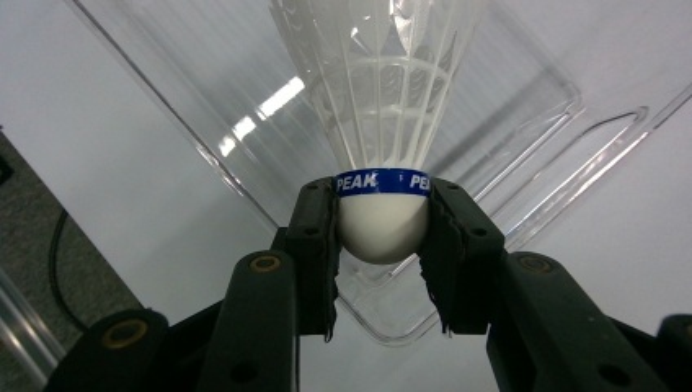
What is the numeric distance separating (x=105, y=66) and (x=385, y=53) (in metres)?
0.172

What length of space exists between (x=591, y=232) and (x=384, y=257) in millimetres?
149

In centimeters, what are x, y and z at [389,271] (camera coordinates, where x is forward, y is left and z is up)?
(18.3, -2.3, -3.9)

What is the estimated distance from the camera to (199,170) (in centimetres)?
18.4

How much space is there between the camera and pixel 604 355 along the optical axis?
0.050 meters

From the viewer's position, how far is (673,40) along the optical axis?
18.8cm

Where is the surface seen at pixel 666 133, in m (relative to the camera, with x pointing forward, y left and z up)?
(0.187, -0.172, 0.033)

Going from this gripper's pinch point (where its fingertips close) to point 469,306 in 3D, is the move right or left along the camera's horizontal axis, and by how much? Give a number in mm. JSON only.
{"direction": "right", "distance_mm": 18}

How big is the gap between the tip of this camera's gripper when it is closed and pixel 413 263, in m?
0.080

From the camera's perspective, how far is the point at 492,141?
186 millimetres

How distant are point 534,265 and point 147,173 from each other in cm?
18.3

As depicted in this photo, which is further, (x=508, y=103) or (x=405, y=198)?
(x=508, y=103)

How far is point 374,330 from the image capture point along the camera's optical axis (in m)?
0.181

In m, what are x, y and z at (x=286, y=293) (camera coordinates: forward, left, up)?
(0.064, 0.011, -0.018)

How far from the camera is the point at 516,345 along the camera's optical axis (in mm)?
65

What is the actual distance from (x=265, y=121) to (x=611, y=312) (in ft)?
0.678

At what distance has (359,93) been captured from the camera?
0.091 m

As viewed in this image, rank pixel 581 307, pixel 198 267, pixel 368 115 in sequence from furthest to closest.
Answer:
pixel 198 267, pixel 368 115, pixel 581 307

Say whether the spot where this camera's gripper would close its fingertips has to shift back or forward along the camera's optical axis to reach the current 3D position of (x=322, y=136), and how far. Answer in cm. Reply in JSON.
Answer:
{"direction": "forward", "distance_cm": 7.3}

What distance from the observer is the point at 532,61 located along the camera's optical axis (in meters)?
0.187

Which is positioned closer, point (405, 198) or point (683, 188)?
point (405, 198)

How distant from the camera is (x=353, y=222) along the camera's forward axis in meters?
0.094

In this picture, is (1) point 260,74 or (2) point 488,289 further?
(1) point 260,74

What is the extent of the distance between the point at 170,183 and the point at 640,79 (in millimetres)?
256

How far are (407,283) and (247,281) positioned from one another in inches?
5.09

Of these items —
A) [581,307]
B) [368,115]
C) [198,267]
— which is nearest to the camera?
[581,307]

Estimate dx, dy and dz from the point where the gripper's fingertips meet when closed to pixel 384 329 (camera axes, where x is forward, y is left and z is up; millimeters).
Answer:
(69, -10, -62)
